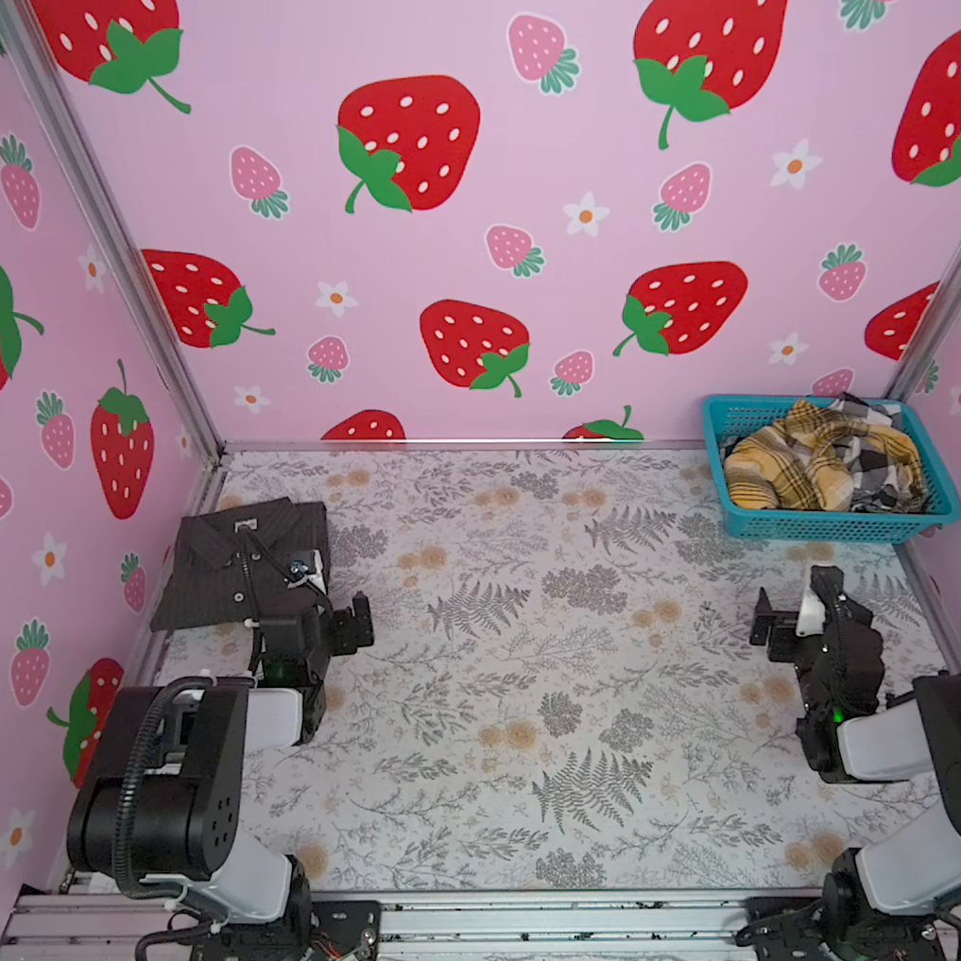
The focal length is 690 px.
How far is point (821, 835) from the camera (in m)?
0.828
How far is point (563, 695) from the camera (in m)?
0.939
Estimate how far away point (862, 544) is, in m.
1.098
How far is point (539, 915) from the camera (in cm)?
77.6
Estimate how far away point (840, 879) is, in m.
0.681
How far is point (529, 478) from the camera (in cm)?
119.2
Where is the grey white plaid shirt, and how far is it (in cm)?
(879, 483), 101.5 cm
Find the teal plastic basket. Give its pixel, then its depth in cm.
(750, 524), 105.5 cm
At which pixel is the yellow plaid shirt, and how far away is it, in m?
(792, 464), 1.056 m
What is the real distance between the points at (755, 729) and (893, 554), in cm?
40.1
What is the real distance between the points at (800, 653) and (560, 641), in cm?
31.9
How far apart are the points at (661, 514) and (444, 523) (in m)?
0.360
